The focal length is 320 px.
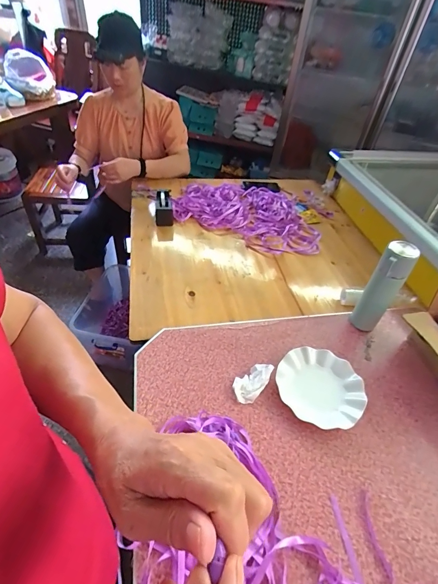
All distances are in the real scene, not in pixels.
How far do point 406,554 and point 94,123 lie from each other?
1677 millimetres

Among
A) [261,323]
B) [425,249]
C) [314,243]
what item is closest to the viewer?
[261,323]

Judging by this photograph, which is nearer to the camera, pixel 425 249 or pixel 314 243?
pixel 425 249

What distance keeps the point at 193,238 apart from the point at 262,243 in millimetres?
241

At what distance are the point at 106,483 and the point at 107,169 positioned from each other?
4.070 ft

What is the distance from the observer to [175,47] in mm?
2330

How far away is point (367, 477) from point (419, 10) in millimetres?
1550

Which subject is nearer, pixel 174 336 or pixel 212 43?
pixel 174 336

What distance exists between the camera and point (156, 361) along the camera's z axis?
28.20 inches

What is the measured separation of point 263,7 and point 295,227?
1.65 metres

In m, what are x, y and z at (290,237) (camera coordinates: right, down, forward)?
(0.255, -0.196, 1.153)

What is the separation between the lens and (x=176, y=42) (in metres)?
2.32

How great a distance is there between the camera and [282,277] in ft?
3.21

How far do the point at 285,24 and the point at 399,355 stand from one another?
2074 millimetres

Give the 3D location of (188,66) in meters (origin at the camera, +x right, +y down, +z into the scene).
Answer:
(-0.222, -1.650, 2.350)

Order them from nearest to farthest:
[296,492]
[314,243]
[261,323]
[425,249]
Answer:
[296,492] < [261,323] < [425,249] < [314,243]

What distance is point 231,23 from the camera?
2199mm

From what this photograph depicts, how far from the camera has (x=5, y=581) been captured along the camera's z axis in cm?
20.0

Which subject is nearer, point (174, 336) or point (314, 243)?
point (174, 336)

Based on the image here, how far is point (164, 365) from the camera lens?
711mm

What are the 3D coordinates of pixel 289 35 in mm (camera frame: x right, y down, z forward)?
(431, -1574, 1972)

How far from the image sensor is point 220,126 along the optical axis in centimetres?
247.6

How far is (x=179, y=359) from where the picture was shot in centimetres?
72.8
